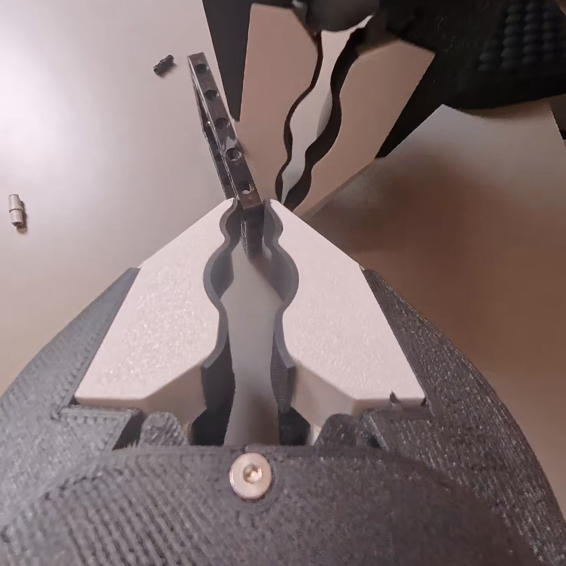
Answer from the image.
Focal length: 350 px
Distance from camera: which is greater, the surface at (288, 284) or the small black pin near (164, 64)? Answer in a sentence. Of the surface at (288, 284) and the small black pin near (164, 64), the more distant from the viewpoint is the small black pin near (164, 64).
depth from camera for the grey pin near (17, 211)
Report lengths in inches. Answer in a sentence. The distance between the lens and the grey pin near (17, 211) is 6.2in.
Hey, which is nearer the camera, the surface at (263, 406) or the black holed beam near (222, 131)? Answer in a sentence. Of the surface at (263, 406) and the black holed beam near (222, 131), the shallower in depth is the black holed beam near (222, 131).
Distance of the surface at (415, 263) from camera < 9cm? no
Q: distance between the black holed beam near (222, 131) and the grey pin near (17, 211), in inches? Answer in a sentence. The real-world distance between the black holed beam near (222, 131) and the grey pin near (17, 211) is approximately 4.3in.
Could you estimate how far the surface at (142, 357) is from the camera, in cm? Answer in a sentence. Looking through the camera, the surface at (142, 357) is about 7.2cm away.
